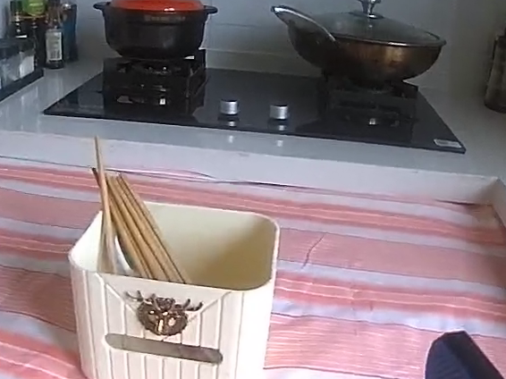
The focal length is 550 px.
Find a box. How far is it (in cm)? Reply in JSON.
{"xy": [175, 341], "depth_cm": 41.5}
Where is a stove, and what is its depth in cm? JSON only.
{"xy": [190, 95], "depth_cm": 108.1}
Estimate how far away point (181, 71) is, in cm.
109.7
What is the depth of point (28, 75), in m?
1.18
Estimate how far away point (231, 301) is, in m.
0.39
